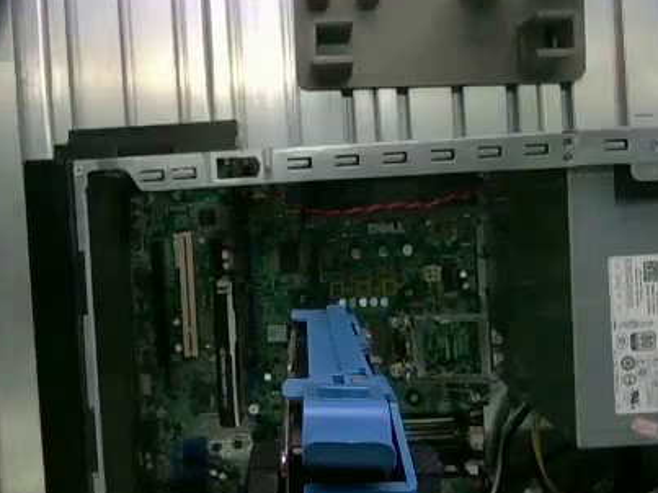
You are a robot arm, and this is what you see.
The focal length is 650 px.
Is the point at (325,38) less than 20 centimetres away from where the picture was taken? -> No.
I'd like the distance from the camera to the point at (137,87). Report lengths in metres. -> Around 0.464 metres.
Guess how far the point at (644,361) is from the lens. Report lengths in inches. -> Around 12.8 inches.
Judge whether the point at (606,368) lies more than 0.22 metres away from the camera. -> Yes.
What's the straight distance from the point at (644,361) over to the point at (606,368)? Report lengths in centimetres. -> Around 1.9 centimetres.
